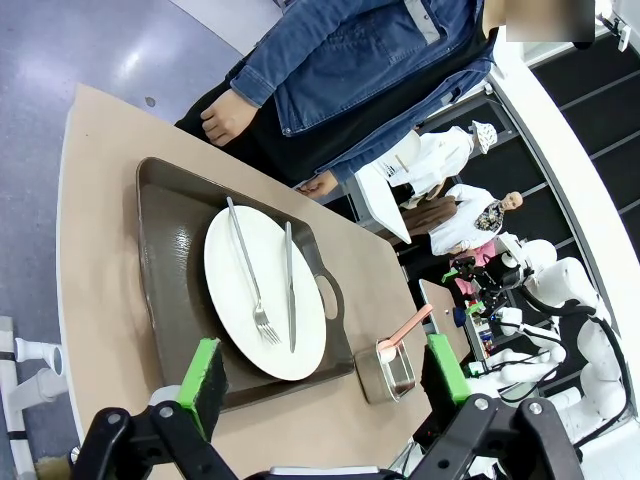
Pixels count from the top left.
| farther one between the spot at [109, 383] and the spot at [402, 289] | spot at [402, 289] |
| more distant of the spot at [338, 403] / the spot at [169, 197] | spot at [338, 403] |
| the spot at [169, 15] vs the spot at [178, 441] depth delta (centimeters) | 211.2 |
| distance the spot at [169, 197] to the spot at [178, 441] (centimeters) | 37.9 |
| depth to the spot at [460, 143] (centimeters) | 250.6 |
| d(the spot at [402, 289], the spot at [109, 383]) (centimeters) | 105.9 |
